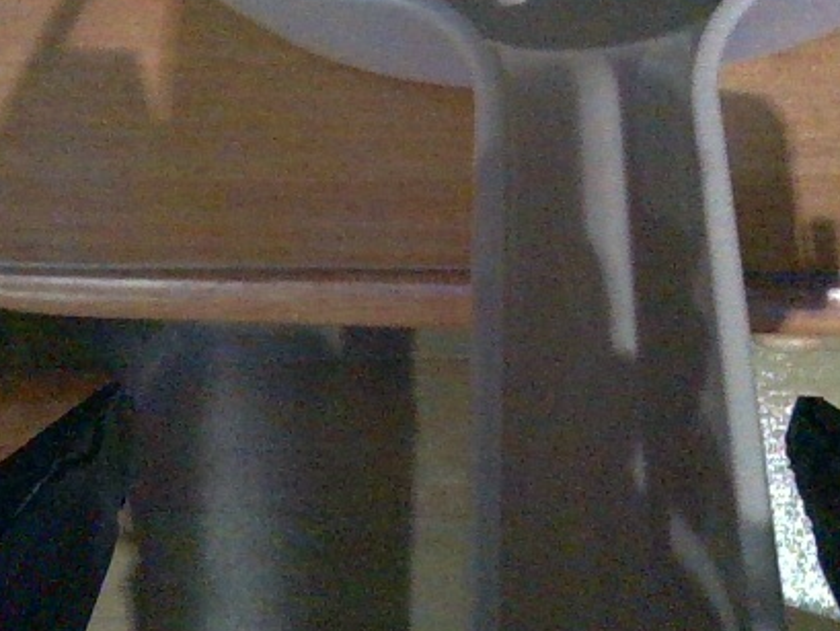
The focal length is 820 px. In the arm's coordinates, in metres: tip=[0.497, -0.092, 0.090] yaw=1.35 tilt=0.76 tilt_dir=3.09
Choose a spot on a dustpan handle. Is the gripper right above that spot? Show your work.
Dustpan handle: at (615, 424)
Where the gripper would land: (459, 420)
Error right in the image ≈ 0.018 m
Error up in the image ≈ 0.000 m
Image right, in the arm's axes = (cos(yaw), sin(yaw)) = (cos(1.35), sin(1.35)) = (0.219, 0.976)
Image up, in the arm's axes = (-sin(yaw), cos(yaw)) = (-0.976, 0.219)
Move = error right * image right + error up * image up = 0.018 * (0.219, 0.976) + 0.000 * (-0.976, 0.219) = (0.004, 0.018) m
Goal = tip + move = (0.497, -0.092) + (0.004, 0.018) = (0.501, -0.074) m
Distance to move = sqrt(0.004^2 + 0.018^2) = 0.018 m
Lined up (within 0.02 m)? 0.018 < 0.02, so yes
